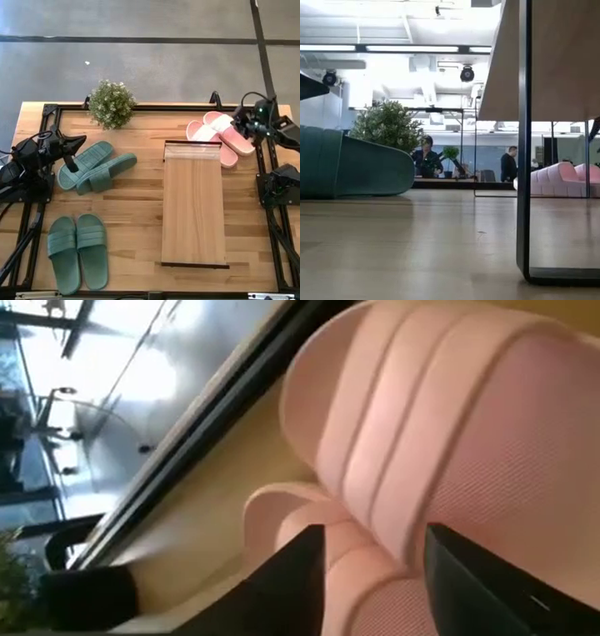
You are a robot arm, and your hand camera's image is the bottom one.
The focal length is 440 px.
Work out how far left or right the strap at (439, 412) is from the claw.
right 2.6 centimeters
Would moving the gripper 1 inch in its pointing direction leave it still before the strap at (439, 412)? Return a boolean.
true
